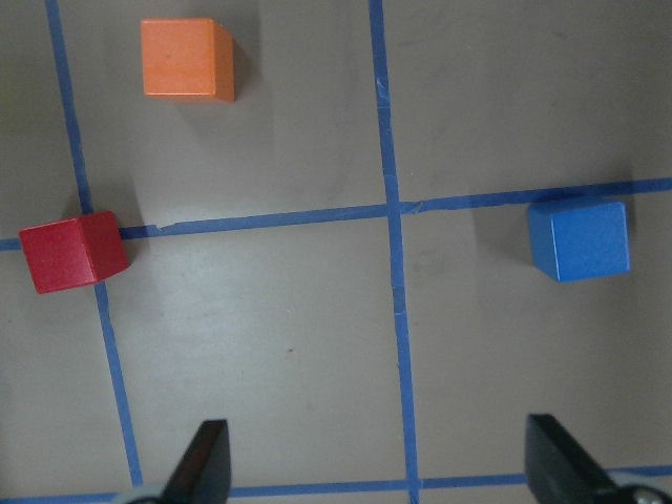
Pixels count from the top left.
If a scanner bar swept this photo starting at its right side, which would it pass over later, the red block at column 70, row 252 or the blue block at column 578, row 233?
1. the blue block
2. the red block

2. the red block

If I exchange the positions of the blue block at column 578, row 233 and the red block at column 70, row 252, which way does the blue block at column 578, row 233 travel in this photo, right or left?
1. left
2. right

1. left

